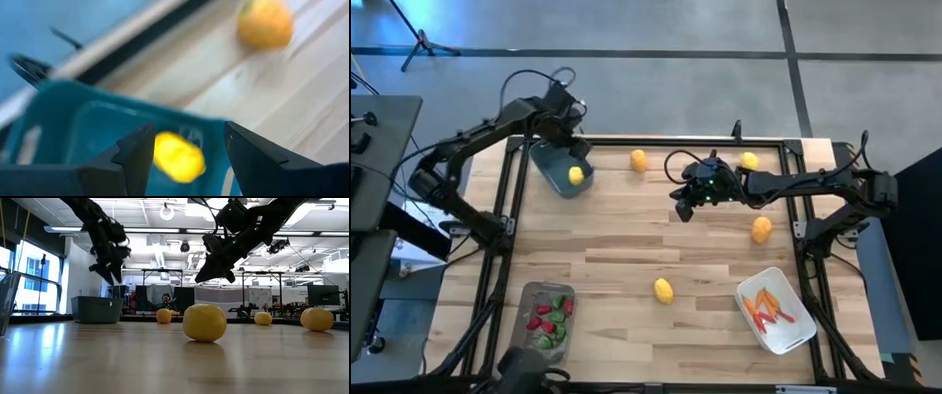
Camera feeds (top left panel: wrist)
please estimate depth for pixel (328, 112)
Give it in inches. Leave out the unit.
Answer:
10.7
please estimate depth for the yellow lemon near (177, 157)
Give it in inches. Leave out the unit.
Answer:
7.7
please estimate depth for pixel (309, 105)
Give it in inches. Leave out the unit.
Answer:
10.5
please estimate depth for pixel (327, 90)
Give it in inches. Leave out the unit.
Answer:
10.7
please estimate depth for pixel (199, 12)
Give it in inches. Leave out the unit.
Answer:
9.8
